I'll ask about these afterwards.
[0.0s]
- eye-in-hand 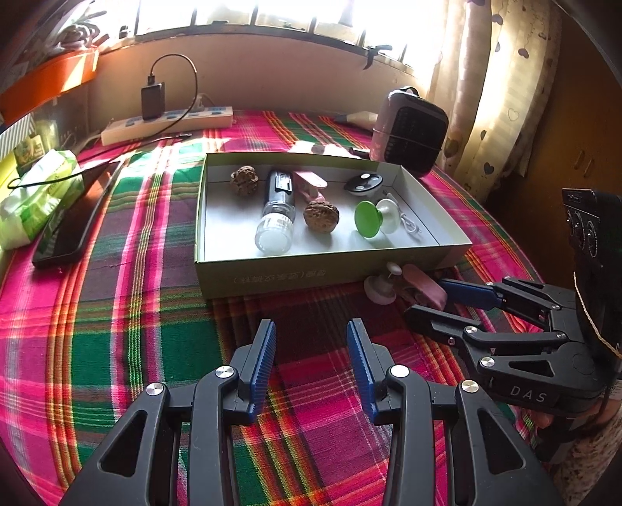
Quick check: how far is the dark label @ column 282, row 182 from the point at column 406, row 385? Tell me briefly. It comes to 0.193 m.
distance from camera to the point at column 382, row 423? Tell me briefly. 0.065 m, roughly.
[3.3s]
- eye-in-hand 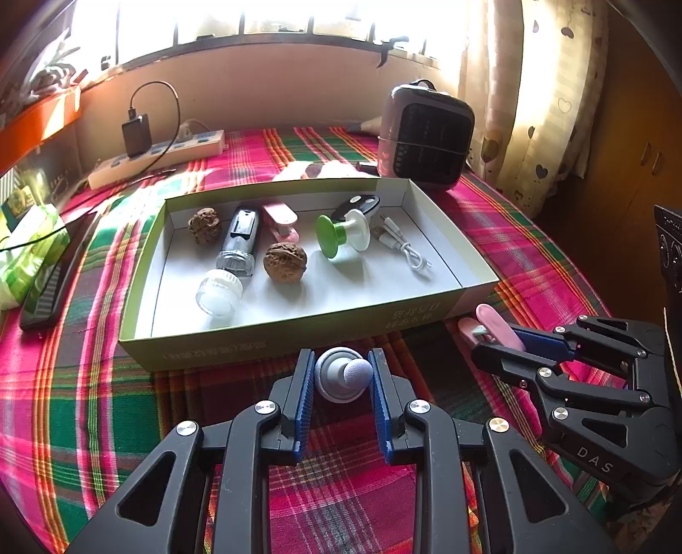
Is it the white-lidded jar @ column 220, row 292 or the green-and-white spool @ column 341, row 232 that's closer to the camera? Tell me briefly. Should be the white-lidded jar.
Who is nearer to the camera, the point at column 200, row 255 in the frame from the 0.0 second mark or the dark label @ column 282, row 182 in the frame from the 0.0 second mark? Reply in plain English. The point at column 200, row 255 in the frame from the 0.0 second mark, by the look of it.
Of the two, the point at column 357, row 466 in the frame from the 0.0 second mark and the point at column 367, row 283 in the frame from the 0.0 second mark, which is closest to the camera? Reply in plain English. Looks like the point at column 357, row 466 in the frame from the 0.0 second mark.
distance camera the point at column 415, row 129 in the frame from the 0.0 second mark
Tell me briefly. It's roughly 0.287 m from the lens.
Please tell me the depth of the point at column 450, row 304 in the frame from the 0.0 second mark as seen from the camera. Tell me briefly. Close to 0.190 m.
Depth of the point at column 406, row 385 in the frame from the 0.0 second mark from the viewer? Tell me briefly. 0.070 m.
